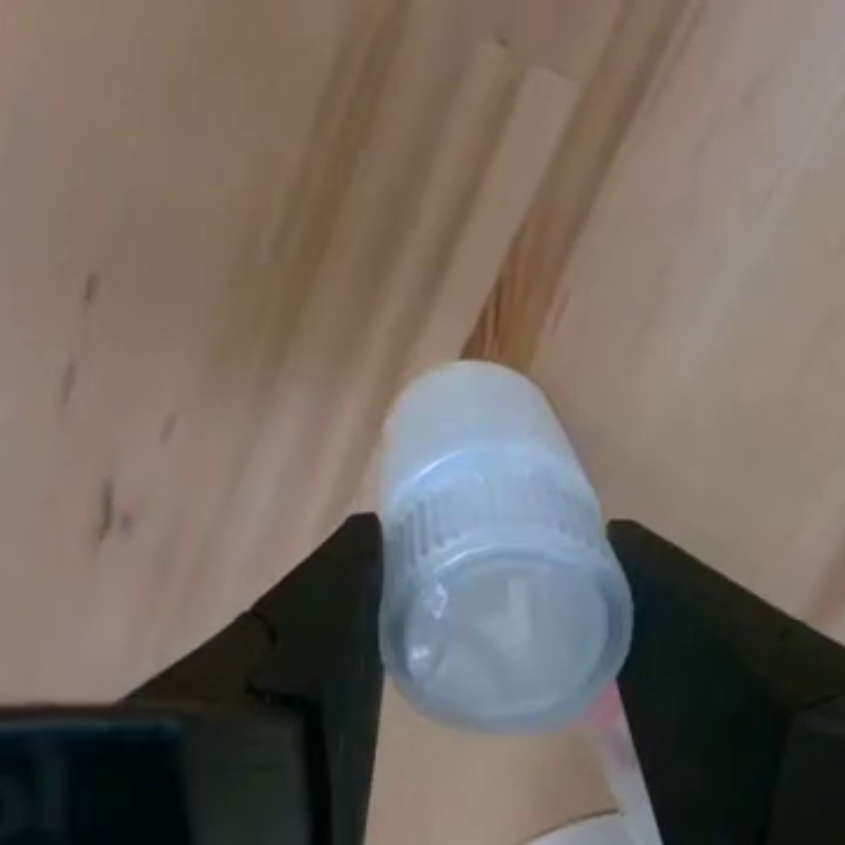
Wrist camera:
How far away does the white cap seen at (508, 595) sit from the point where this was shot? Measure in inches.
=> 3.6 inches
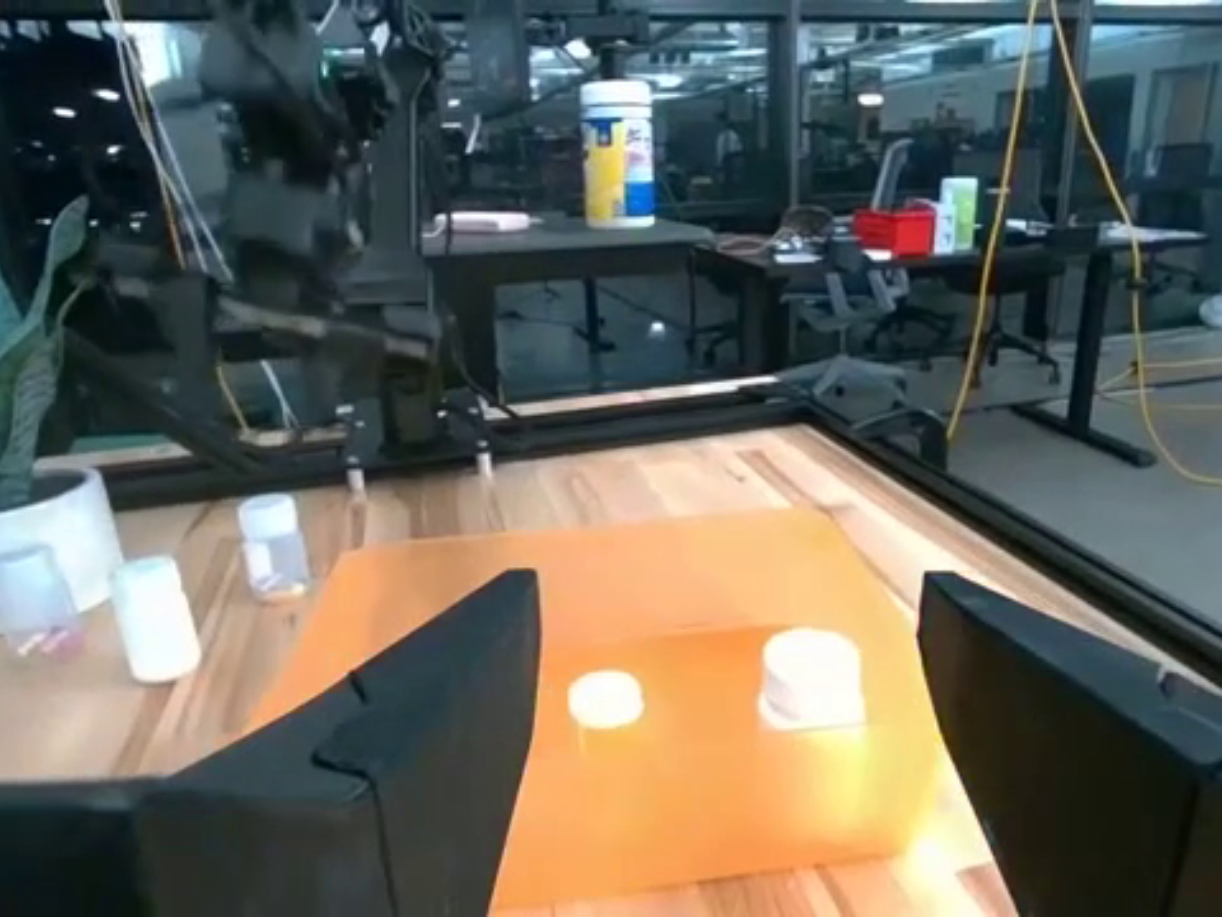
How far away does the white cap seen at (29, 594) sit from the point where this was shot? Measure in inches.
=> 18.4 inches
